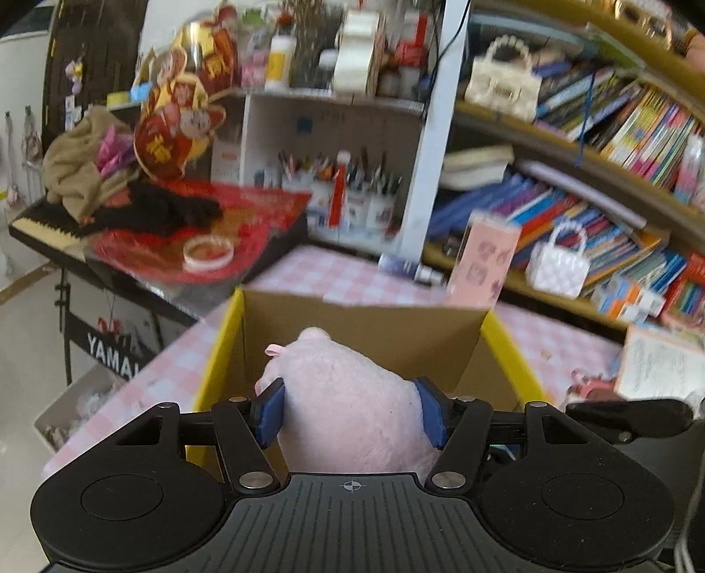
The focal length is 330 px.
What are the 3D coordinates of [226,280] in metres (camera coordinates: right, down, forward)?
(-0.181, -0.033, 0.442)

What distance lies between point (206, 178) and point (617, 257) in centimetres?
99.9

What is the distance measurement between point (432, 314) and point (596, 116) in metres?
0.553

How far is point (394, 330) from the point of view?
303 millimetres

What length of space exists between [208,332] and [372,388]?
322 millimetres

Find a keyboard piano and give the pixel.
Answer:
(49,229)

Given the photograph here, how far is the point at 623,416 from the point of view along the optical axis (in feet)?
0.404

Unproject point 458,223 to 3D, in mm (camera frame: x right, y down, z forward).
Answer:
(209, -163, 629)

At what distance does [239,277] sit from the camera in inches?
18.10

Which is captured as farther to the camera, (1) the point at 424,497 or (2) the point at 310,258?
(2) the point at 310,258

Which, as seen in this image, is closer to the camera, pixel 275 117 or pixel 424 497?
pixel 424 497

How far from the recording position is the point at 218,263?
18.24 inches

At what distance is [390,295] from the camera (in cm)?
53.9

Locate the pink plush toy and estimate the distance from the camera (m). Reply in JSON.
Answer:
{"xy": [348, 397], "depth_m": 0.124}

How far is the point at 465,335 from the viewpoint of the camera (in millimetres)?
314

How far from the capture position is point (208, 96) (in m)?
0.538

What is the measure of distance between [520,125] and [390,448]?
1.822ft

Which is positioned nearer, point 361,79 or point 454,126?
point 361,79

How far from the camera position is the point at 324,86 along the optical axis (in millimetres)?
587
